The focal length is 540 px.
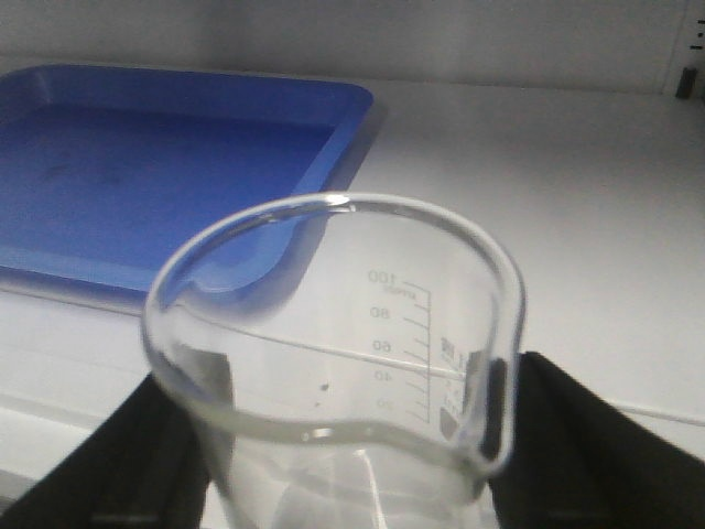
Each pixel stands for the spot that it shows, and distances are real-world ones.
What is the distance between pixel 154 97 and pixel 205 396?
434 mm

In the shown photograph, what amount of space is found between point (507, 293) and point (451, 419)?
5.17 inches

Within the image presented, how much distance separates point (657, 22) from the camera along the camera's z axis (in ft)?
1.475

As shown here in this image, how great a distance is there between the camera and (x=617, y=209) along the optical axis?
332 millimetres

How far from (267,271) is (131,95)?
0.306 meters

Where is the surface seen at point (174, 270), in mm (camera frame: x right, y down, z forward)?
(-35, 5, 109)

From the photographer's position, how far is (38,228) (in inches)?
12.79

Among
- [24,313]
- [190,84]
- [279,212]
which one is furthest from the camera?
[190,84]

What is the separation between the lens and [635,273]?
28.3 cm

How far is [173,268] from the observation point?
0.112 meters

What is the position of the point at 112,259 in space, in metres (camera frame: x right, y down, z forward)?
(-0.129, 0.008, 0.297)

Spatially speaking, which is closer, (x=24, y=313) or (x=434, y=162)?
(x=24, y=313)

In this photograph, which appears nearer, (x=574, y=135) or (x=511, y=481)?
(x=511, y=481)

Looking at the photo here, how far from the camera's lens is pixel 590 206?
337 mm

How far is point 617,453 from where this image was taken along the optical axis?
0.235 ft

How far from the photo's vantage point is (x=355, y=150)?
406mm

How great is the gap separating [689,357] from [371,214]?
187mm

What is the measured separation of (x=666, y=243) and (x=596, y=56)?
24.3cm

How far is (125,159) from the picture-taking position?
396 millimetres

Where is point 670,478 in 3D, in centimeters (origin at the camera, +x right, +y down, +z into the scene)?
(3.8, 2.8, 6.6)

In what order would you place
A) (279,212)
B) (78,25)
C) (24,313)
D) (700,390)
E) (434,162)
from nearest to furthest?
(279,212), (700,390), (24,313), (434,162), (78,25)

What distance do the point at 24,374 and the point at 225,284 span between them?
9.5 centimetres

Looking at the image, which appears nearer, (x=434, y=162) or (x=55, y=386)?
(x=55, y=386)
